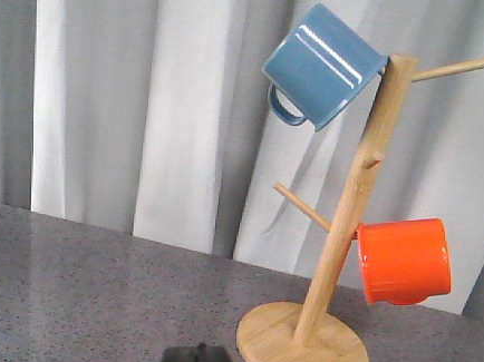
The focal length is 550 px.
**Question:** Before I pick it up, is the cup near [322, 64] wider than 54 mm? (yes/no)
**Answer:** yes

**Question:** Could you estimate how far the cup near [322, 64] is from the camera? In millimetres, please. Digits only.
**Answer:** 398

